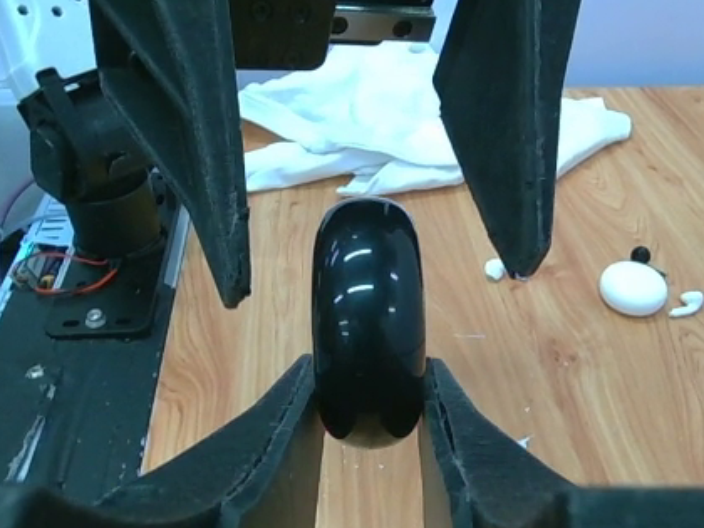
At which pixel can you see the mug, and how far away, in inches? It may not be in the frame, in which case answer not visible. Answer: not visible
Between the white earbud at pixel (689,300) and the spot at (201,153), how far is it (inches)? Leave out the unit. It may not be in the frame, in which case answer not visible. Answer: 17.6
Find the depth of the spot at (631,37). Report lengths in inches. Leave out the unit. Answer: 29.7
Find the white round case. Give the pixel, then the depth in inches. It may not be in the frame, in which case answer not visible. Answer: (636,287), 18.3 inches
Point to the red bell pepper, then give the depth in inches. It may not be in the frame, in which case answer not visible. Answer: not visible
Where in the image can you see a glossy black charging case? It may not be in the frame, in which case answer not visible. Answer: (367,317)
